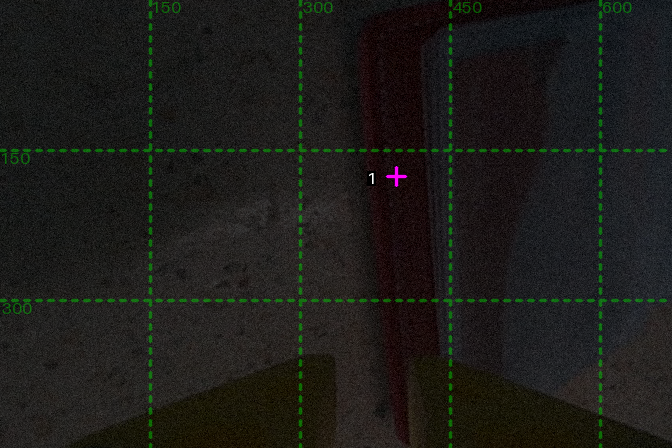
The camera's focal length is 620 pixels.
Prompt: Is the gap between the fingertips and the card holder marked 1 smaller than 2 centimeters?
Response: No.

